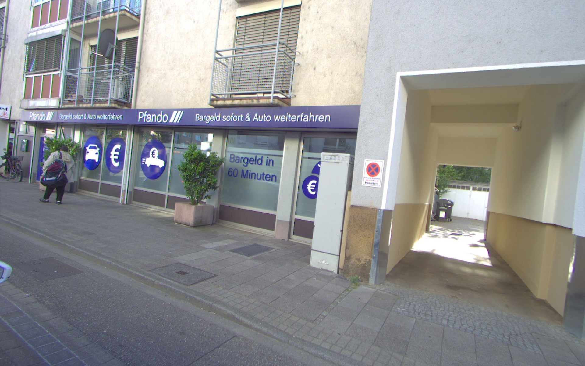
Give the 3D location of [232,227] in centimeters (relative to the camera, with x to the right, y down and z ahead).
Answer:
(-155, 89, 768)

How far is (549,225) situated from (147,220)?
8.35 m

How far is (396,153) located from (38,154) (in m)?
14.9

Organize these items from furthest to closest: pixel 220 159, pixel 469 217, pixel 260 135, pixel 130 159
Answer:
pixel 469 217
pixel 130 159
pixel 260 135
pixel 220 159

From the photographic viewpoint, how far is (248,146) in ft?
28.9

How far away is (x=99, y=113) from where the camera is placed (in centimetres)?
974

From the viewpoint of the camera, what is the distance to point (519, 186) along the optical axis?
7.14 meters

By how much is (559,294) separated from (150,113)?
967cm

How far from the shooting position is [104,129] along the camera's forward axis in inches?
459

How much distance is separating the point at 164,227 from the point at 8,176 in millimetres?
11463

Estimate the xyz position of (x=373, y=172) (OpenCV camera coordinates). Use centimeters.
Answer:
(123, -27, 464)

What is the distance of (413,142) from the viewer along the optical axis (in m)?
6.39

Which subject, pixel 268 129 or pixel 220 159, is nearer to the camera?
pixel 268 129

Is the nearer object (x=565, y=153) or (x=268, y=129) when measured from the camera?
(x=565, y=153)

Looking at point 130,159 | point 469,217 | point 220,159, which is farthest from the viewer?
point 469,217

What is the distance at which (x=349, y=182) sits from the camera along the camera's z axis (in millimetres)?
4949

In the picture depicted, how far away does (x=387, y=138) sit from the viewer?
179 inches

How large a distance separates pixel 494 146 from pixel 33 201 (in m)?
16.4

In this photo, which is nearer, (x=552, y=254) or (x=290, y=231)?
(x=552, y=254)

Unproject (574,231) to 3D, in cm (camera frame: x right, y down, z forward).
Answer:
(393, 54, 421)

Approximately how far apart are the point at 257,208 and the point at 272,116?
7.29 ft

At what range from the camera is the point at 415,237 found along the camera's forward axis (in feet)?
28.4

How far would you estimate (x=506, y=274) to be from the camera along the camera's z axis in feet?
20.8
